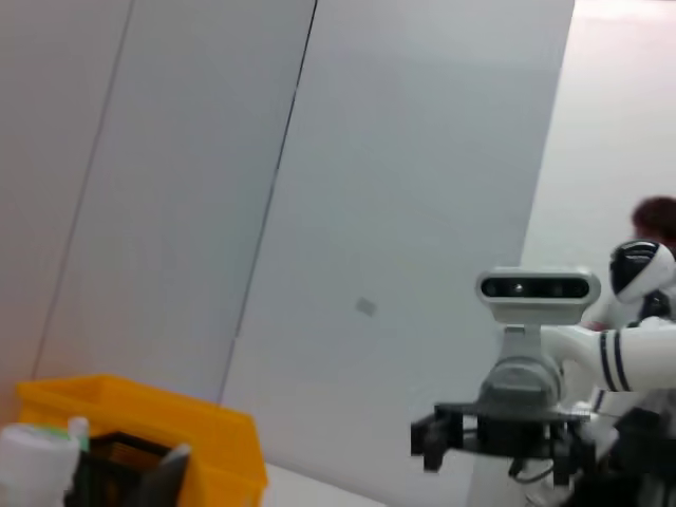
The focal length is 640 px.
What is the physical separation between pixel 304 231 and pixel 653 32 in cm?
137.4

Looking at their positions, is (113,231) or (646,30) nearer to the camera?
(113,231)

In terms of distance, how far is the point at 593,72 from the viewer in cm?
187.1

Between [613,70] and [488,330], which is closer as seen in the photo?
[488,330]

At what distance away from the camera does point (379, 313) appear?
990 millimetres

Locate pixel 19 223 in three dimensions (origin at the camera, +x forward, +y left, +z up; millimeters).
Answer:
(568, 272, 29)

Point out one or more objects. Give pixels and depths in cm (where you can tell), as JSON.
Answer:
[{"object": "trash can", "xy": [160, 428]}, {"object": "pen holder", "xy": [111, 481], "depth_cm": 48.8}]

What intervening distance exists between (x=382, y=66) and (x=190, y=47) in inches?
15.23

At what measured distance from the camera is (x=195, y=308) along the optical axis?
0.86 m

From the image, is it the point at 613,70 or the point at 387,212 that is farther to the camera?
the point at 613,70

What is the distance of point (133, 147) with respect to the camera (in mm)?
692

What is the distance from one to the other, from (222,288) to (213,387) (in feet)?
0.49

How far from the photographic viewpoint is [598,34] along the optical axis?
1878mm

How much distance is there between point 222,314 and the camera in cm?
93.0

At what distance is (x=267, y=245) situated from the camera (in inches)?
41.71

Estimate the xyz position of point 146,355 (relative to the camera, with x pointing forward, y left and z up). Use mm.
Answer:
(775, 221, -119)

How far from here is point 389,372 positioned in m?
0.97

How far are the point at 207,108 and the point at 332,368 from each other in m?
0.44
